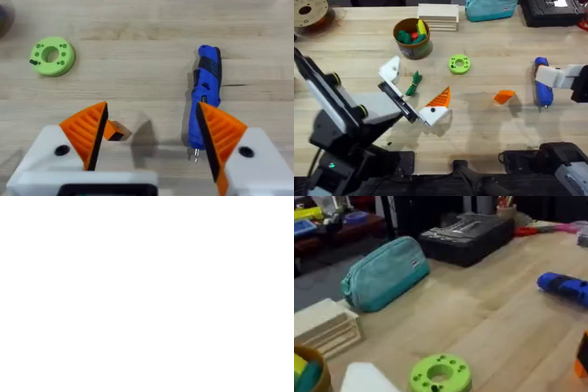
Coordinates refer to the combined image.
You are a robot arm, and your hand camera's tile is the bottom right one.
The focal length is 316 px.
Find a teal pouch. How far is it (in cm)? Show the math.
Pixel: (387, 272)
Endpoints: (369, 253), (399, 295)
Apparent size = √((399 − 369)² + (295 − 253)²) = 52 px
Actual size ≈ 10.8 cm
Distance from the camera = focal length × actual size / apparent size = 316 × 10.8 / 52 = 65.6 cm
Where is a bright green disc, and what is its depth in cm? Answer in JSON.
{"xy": [440, 378], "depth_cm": 46.4}
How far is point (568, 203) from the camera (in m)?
1.626
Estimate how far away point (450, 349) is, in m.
0.521
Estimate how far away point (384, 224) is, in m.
1.618
